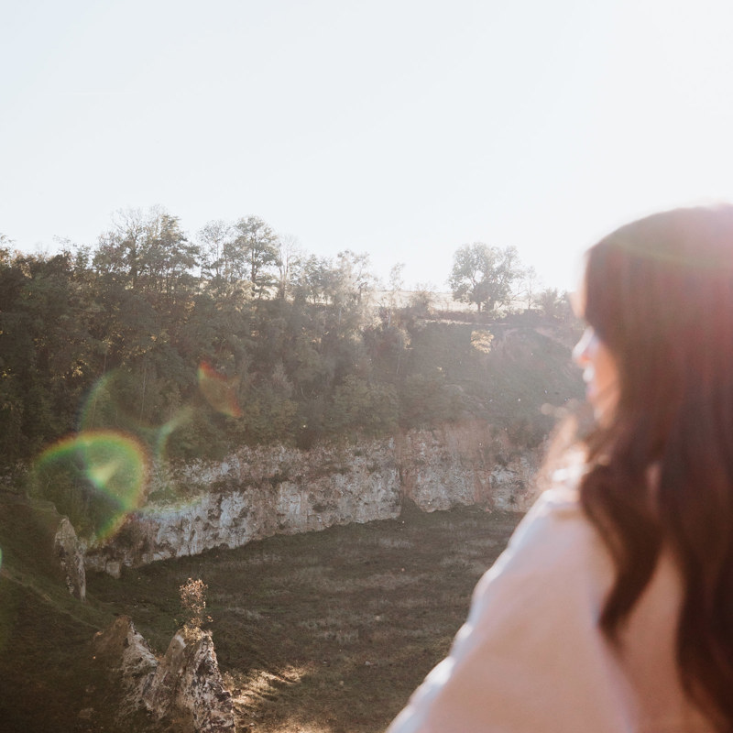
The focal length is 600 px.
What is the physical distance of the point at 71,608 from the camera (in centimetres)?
1506

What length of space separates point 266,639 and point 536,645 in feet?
71.6

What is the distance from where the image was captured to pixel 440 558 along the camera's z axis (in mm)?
31906

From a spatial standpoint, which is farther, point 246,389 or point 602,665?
point 246,389

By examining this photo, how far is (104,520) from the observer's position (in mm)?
25641

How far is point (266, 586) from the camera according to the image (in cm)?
2639

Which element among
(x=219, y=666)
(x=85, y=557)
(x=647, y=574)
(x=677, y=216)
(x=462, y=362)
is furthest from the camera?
(x=462, y=362)

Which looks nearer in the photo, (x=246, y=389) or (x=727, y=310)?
(x=727, y=310)

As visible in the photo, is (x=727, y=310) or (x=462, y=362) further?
(x=462, y=362)

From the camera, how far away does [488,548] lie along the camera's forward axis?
33844 millimetres

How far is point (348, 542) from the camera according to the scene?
1335 inches

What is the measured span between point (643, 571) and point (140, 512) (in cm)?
2916

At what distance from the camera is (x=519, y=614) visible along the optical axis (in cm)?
112

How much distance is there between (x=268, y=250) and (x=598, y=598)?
137 ft

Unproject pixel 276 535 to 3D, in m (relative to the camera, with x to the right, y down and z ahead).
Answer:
(-5.02, 9.40, 33.53)

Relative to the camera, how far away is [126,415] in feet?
94.3

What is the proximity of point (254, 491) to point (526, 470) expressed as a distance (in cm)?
2092

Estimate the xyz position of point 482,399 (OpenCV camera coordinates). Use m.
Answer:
(9.21, 2.58, 47.94)

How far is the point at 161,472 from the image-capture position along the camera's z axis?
29.1 meters

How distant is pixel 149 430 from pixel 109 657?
17.5 m

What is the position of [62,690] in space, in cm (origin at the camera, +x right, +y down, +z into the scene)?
(-602, 642, 1195)

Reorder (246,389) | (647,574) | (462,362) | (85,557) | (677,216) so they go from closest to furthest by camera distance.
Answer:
(647,574), (677,216), (85,557), (246,389), (462,362)

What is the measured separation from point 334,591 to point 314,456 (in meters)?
11.4
